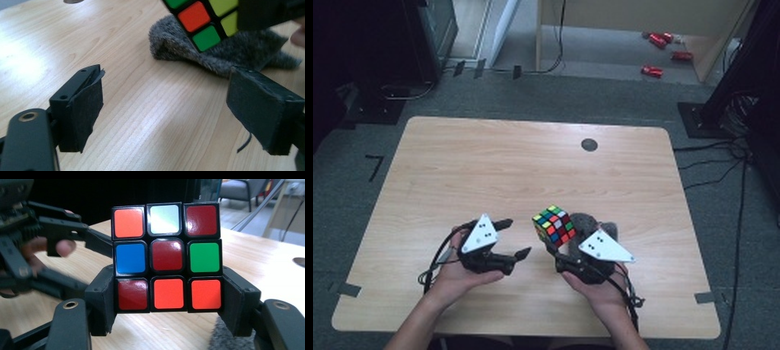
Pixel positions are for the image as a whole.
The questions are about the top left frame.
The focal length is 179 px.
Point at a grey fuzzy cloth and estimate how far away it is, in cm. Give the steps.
Location: (219, 52)
Edges: (149, 38), (300, 61)
Size in the image = √((300 - 149)² + (61 - 38)²) = 153 px
True size ≈ 20.6 cm
Depth = focal length · true size / size in the image = 179 · 20.6 / 153 = 24.1 cm
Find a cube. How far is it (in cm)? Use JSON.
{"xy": [196, 9], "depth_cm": 9.8}
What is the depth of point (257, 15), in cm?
9.5
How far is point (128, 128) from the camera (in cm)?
17.7
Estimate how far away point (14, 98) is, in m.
0.21
